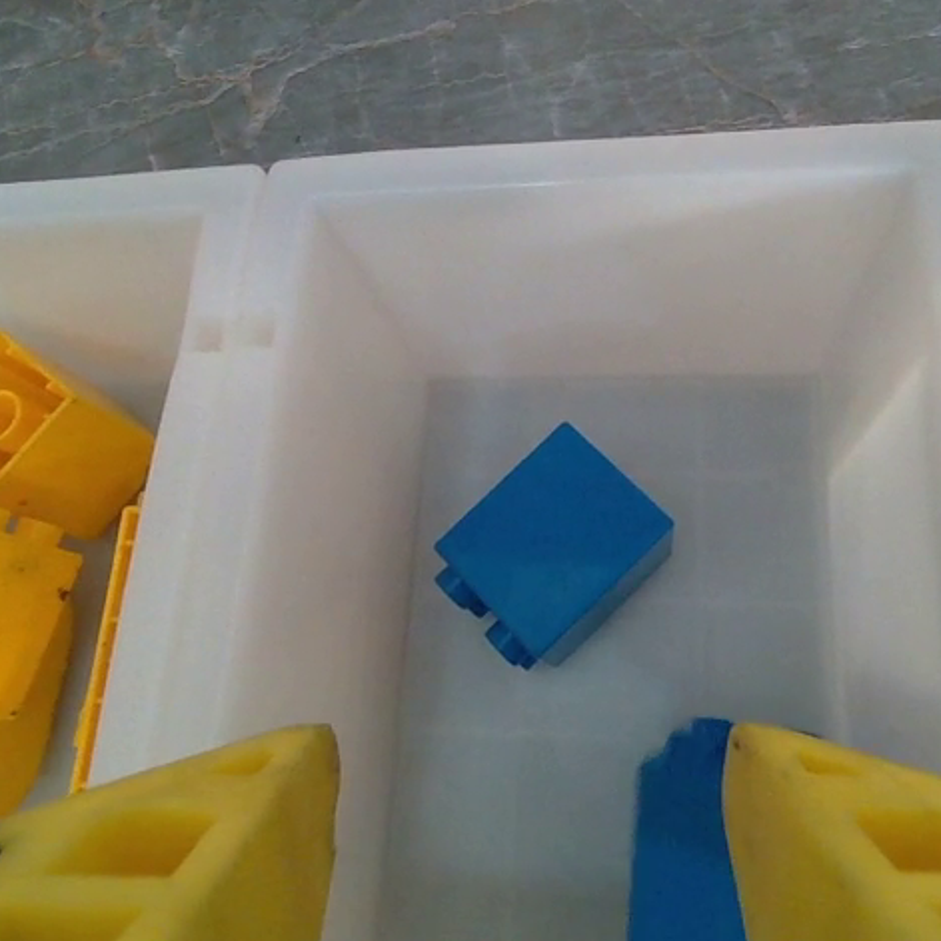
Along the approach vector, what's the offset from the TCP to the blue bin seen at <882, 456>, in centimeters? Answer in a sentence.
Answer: Depth-wise, along the approach, the blue bin seen at <882, 456> lies in front of the fingers by 5.7 cm.
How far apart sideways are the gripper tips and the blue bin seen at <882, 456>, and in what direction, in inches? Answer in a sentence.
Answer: Measured left/right from the fingertips, the blue bin seen at <882, 456> sits 2.5 in right.
